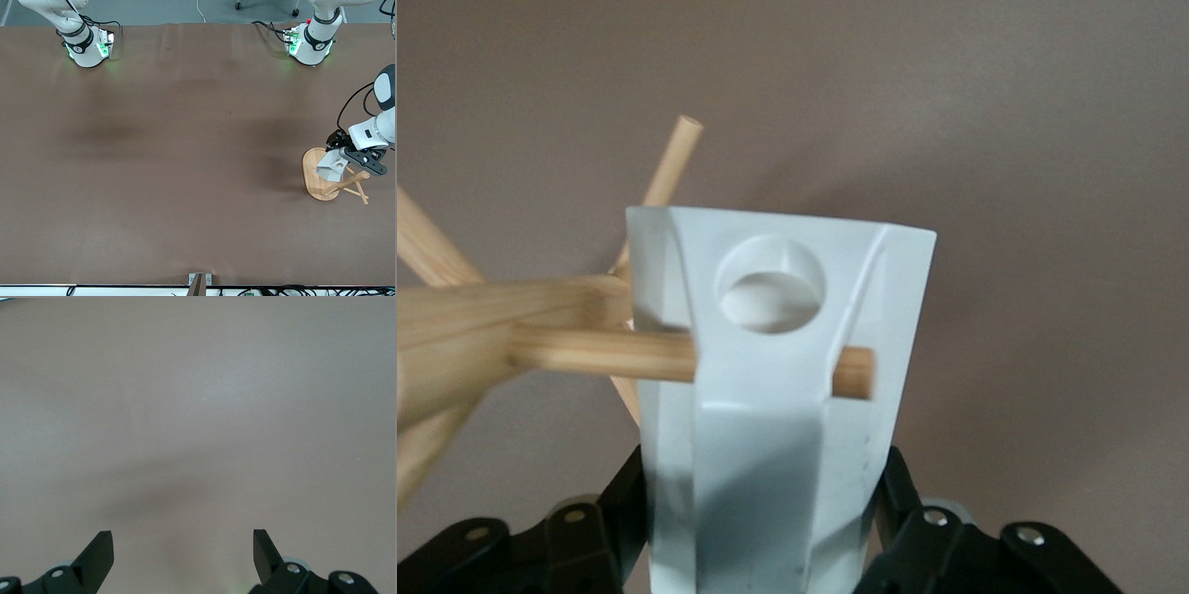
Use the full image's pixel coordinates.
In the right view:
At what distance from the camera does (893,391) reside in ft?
0.393

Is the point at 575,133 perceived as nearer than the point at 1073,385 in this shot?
Yes

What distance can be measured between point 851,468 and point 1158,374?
0.411 m

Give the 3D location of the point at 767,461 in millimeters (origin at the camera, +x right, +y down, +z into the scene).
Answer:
(-6, 33, 100)

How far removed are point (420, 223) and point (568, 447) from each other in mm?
297

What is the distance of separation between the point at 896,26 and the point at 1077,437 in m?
0.362

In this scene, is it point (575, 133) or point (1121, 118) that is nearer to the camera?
point (575, 133)

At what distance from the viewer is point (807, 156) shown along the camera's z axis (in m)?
0.360

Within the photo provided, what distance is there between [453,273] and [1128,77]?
0.473m

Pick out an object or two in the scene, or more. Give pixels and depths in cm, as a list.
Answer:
- peg [688,355]: 9.9 cm

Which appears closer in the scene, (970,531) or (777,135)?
(970,531)

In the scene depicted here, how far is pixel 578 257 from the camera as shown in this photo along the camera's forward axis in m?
0.348

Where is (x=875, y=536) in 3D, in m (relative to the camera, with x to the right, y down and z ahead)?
(0.031, 0.091, 0.186)

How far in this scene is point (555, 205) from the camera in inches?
13.51

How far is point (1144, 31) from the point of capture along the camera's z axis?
38.0 cm

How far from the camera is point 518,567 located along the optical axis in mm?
101

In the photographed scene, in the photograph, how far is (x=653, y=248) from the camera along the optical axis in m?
0.111

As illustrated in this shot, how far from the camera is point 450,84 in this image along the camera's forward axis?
1.081ft
